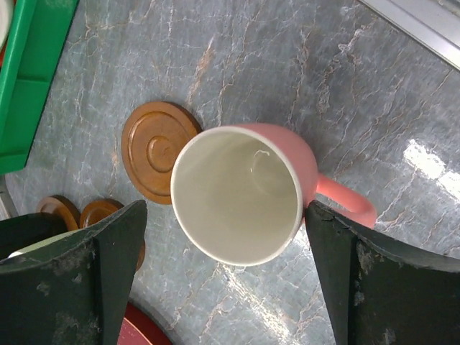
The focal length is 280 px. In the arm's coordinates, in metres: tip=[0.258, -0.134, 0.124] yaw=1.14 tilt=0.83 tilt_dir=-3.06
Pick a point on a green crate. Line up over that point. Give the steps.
Green crate: pixel (40, 24)
Going straight down, the gripper lands at: (280, 175)
Offset right in the image ≈ -0.263 m
Offset up in the image ≈ 0.149 m
Image right, in the arm's axes = (cos(yaw), sin(yaw)) = (cos(1.14), sin(1.14)) = (0.418, 0.909)
Image up, in the arm's axes = (-sin(yaw), cos(yaw)) = (-0.909, 0.418)
Move = offset right × image right + offset up × image up = -0.263 × (0.418, 0.909) + 0.149 × (-0.909, 0.418) = (-0.245, -0.177) m
New position = tip + move = (0.258, -0.134) + (-0.245, -0.177) = (0.013, -0.311) m
Distance to move = √((-0.245)² + (-0.177)²) = 0.302 m
Lined up to begin with (within 0.02 m)? 0.302 ≥ 0.02, so no
